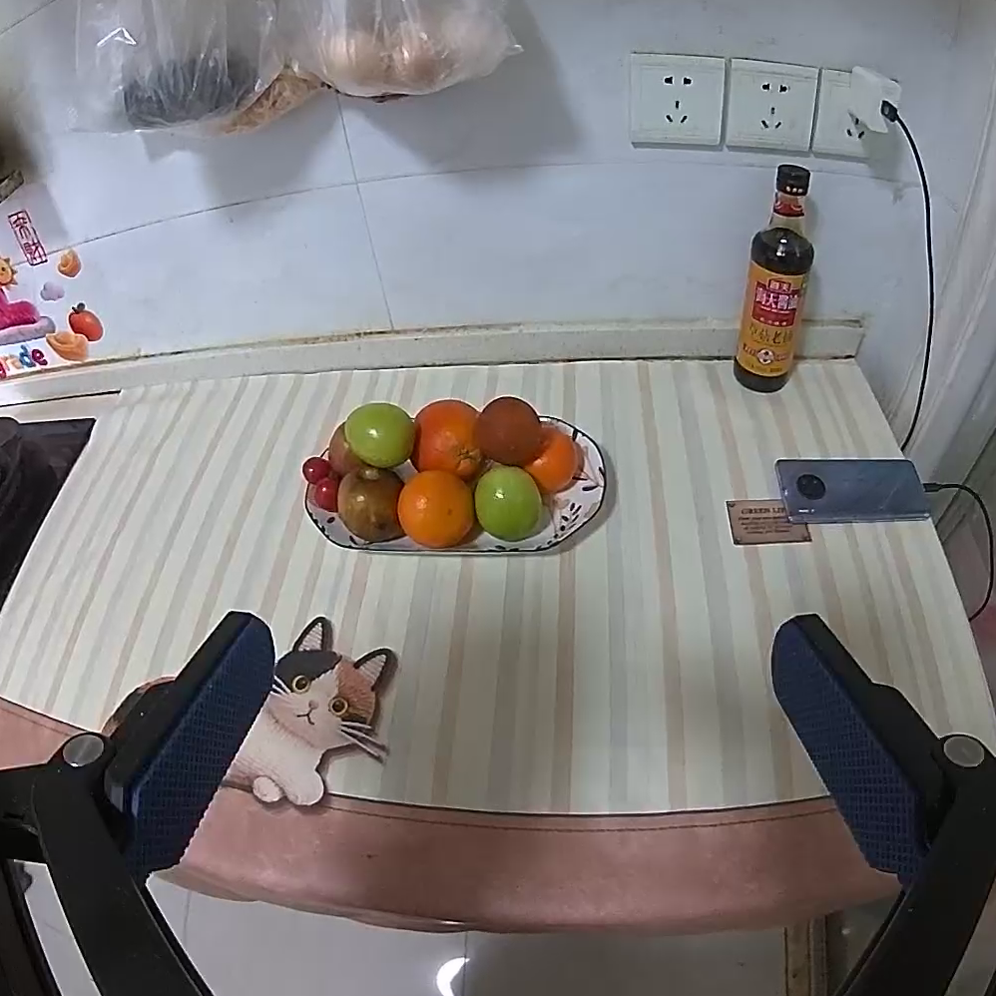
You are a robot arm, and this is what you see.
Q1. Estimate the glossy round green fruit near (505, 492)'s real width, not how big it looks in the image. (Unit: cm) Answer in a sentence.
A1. For the glossy round green fruit near (505, 492), the width is 5.3 cm.

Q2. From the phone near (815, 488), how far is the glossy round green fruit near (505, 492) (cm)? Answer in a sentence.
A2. The direct distance between the phone near (815, 488) and the glossy round green fruit near (505, 492) works out to 29.2 cm.

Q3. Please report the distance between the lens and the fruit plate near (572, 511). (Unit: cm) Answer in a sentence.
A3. The camera is separated from the fruit plate near (572, 511) by 53.4 cm.

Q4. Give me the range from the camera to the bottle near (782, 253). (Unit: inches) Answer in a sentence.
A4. In camera coordinates, the bottle near (782, 253) has a depth of 20.5 in.

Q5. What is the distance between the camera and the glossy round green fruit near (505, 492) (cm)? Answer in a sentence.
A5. Looking through the camera, the glossy round green fruit near (505, 492) is about 49.6 cm away.

